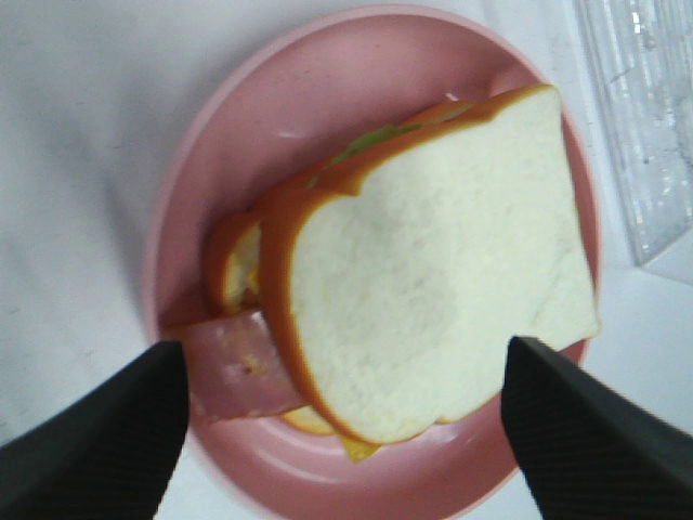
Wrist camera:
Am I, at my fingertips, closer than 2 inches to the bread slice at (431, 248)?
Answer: No.
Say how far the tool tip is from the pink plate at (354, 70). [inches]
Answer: 5.1 inches.
